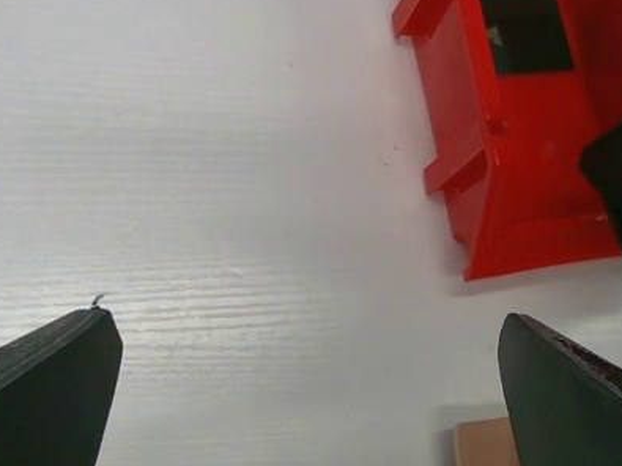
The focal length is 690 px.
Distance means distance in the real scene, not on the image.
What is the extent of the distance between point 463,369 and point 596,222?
9.3cm

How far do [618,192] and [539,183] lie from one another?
3.39 inches

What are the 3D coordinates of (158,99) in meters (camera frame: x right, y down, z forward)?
(-0.075, -0.065, 0.337)

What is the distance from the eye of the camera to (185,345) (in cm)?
31.0

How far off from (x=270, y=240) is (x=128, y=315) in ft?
0.243

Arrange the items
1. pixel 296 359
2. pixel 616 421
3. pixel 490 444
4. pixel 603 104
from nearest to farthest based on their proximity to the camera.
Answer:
pixel 616 421 → pixel 490 444 → pixel 296 359 → pixel 603 104

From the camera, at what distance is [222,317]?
0.316 m

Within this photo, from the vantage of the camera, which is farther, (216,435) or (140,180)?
(140,180)

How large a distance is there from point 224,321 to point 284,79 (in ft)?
0.419

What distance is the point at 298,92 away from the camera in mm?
352

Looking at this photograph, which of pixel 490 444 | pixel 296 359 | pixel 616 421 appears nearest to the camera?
pixel 616 421

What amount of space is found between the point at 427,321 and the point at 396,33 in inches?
6.02

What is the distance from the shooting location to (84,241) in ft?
1.028

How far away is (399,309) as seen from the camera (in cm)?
33.2

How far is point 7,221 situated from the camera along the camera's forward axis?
0.310 metres

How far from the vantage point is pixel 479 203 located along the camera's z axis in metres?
0.306

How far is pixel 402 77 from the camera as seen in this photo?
0.365 metres

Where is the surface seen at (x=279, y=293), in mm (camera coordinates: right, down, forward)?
(-15, 29, 324)

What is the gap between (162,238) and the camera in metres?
0.320

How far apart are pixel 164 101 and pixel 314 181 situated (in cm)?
8.3

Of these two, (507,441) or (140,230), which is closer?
(507,441)

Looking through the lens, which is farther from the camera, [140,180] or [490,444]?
[140,180]

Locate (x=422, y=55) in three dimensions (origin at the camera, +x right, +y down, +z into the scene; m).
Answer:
(0.058, -0.092, 0.357)
